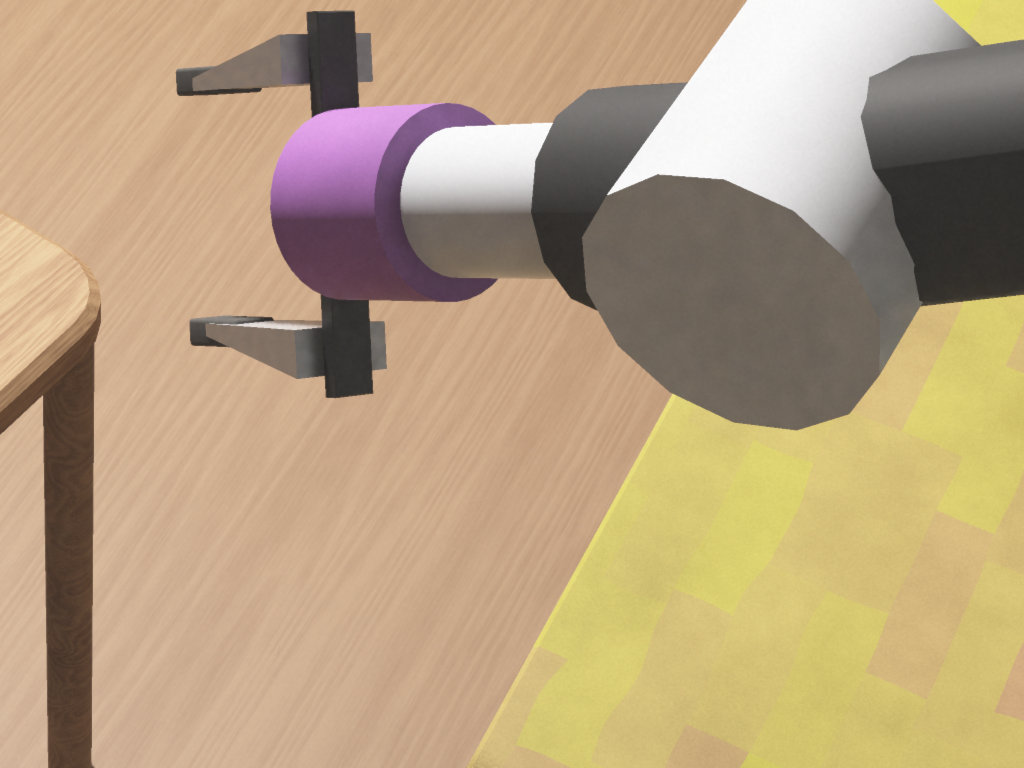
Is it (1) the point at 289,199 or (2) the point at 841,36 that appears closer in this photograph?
(2) the point at 841,36

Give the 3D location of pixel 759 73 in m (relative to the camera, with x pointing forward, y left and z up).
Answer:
(0.751, -0.063, 0.079)

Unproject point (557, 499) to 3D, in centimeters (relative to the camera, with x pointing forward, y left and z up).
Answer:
(209.4, -3.2, -8.2)

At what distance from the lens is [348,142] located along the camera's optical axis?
2.882 feet

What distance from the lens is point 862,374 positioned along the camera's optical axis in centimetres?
74.2

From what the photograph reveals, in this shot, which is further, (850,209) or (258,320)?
(258,320)

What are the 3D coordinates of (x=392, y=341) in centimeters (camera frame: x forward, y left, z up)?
(217.2, 8.8, 3.1)

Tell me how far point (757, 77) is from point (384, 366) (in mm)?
227

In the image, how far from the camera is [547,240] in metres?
0.806

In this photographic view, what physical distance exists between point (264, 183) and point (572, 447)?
336 mm

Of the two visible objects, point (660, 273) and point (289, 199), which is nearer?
point (660, 273)

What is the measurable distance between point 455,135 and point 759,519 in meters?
0.250

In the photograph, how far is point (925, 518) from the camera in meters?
1.061

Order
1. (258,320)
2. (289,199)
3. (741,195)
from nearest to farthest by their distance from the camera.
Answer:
(741,195) → (289,199) → (258,320)

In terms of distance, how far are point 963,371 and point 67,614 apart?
79.1 centimetres

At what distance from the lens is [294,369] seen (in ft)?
3.005

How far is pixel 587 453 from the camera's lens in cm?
212.4

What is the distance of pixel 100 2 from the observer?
2368 mm

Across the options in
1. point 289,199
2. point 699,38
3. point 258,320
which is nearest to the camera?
point 289,199

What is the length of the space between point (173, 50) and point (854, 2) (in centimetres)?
162.5

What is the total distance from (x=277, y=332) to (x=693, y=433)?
0.686ft

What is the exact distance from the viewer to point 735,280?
74.1 cm

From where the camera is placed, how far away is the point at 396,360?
216.1cm
